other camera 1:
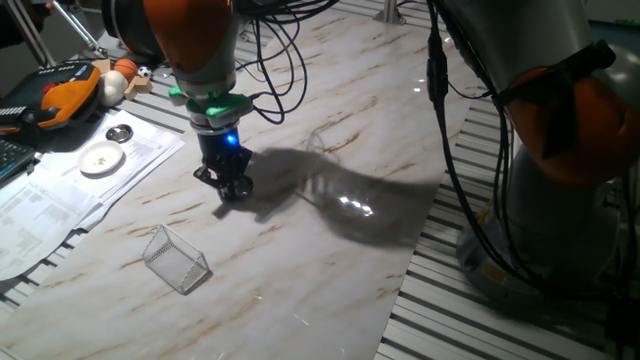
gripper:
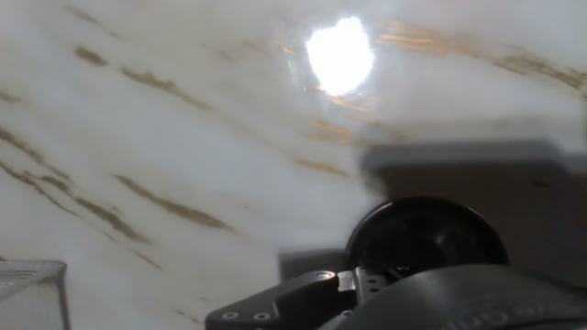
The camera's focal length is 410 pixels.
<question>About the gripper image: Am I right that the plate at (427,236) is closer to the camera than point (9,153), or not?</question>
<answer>yes</answer>
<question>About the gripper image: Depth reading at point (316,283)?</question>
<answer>13.1 cm</answer>
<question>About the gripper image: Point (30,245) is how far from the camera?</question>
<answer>24.9 cm</answer>
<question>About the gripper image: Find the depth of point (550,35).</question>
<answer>19.2 cm</answer>
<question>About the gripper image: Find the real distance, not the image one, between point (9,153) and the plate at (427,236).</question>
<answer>23.8 cm</answer>
